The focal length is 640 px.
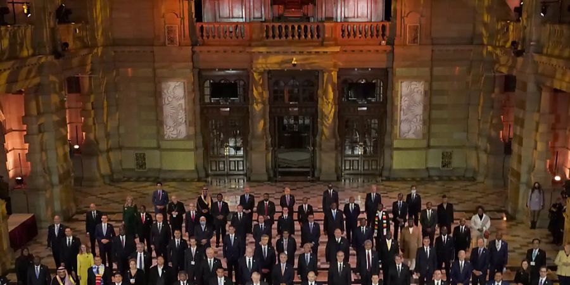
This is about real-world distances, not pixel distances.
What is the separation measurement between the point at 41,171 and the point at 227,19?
8.61 metres

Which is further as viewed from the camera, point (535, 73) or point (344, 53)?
point (344, 53)

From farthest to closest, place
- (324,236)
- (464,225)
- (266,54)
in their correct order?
(266,54)
(324,236)
(464,225)

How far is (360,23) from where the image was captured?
2198 cm

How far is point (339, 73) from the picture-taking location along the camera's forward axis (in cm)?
2253

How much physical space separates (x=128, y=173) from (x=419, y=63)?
1113 cm

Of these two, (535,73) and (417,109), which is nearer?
(535,73)

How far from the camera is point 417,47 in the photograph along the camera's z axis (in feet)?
72.6

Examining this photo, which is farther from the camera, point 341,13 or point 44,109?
point 341,13

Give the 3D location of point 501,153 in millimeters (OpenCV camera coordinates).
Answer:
(7376, 377, 21719)

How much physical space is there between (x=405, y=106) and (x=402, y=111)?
8.2 inches

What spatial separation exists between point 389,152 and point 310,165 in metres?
2.86

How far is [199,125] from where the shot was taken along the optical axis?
2291cm

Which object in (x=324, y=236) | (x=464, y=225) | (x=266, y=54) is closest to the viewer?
(x=464, y=225)

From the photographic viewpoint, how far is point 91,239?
15352 mm

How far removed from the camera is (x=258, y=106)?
2234 centimetres

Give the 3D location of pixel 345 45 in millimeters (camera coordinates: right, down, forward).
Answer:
(2091, -3360, 22078)

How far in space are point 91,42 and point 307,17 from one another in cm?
745

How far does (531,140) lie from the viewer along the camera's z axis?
1784 cm

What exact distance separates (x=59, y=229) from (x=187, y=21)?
10.2 m

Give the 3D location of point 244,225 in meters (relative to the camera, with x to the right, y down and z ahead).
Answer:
(-0.96, 1.97, 15.20)

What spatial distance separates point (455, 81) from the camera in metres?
22.4

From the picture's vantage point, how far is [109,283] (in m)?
12.2
